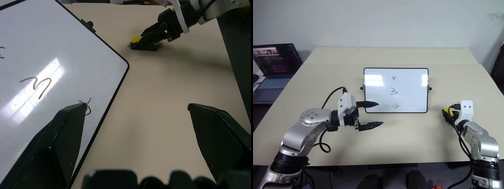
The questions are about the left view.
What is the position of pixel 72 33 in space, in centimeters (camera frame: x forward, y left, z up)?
(25.9, 8.9, 10.3)

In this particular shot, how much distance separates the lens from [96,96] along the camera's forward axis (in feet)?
0.774

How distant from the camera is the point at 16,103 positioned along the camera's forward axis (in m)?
0.170

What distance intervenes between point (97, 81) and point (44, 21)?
12.3 cm

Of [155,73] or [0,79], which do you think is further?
[155,73]

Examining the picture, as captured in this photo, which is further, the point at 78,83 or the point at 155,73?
the point at 155,73

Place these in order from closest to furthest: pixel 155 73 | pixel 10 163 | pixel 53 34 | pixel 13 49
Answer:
pixel 10 163, pixel 13 49, pixel 53 34, pixel 155 73

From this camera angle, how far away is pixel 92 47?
0.898 ft

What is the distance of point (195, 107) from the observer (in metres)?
0.096

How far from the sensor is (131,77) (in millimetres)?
303

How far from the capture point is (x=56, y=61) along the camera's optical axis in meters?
0.221

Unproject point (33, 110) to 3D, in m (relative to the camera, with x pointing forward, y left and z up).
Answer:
(0.177, 0.106, -0.017)

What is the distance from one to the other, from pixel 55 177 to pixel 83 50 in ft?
0.738

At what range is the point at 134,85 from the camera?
292 mm

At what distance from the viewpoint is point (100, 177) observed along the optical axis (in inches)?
1.91

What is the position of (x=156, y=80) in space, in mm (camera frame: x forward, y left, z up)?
(305, -61, 28)

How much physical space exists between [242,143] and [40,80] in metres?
0.209

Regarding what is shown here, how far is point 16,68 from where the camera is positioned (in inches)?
7.30

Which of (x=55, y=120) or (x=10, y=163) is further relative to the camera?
(x=10, y=163)

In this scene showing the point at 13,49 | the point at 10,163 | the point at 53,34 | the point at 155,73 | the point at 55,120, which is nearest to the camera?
the point at 55,120

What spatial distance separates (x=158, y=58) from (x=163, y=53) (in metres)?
0.025

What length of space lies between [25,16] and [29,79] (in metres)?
0.104

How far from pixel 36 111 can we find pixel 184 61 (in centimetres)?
30.2
